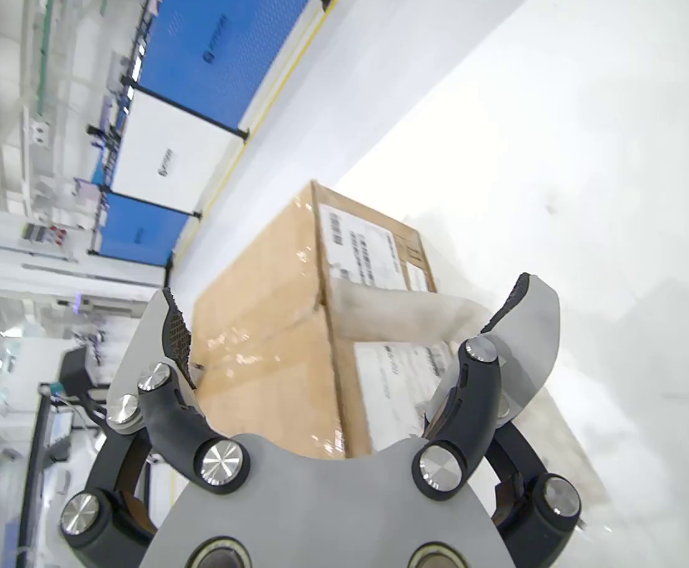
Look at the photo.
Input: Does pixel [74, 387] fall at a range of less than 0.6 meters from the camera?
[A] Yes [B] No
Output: [A] Yes
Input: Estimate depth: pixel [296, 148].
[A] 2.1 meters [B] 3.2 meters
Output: [A] 2.1 meters
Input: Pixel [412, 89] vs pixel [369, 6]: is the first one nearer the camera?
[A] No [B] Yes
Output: [B] Yes
